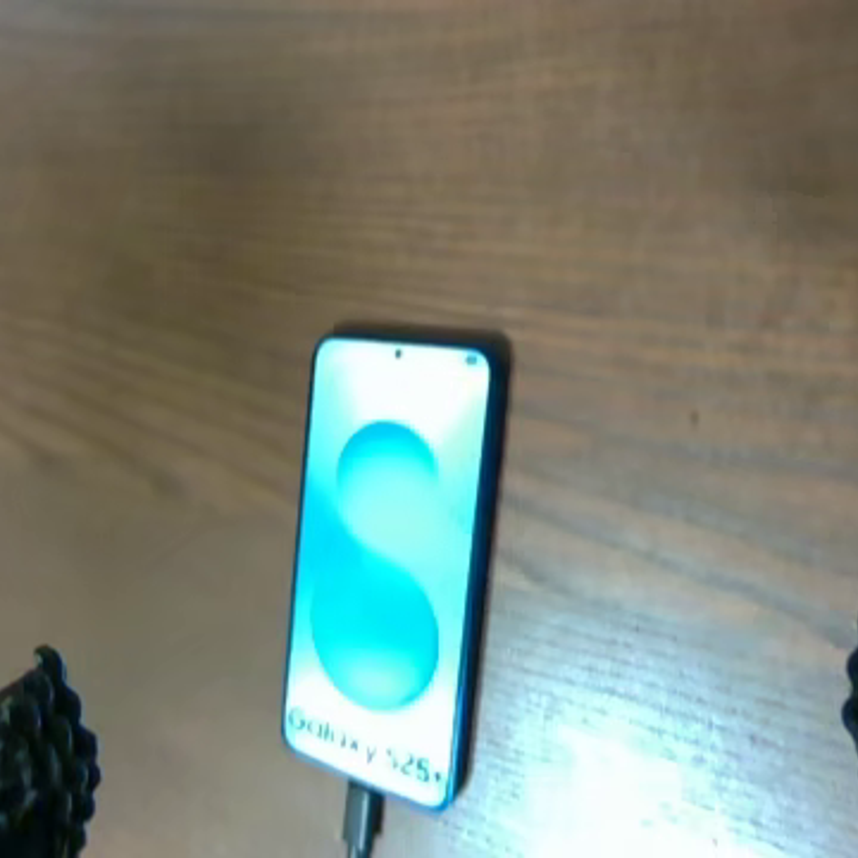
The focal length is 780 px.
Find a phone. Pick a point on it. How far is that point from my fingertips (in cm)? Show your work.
Where the fingertips would meet: pixel (438, 709), depth ≈ 9.5 cm
Phone: pixel (408, 384), depth ≈ 26.2 cm
Forward = object depth - fingertip depth = 26.2 - 9.5 = 16.7 cm
Right of the fingertips ≈ -1.1 cm
Down from the fingertips ≈ -4.8 cm
Distance = √(forward² + right² + down²) = √(16.7² + (-1.1)² + (-4.8)²) = 17.4 cm
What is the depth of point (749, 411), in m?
0.219
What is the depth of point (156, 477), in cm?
33.3
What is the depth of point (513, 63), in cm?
25.1
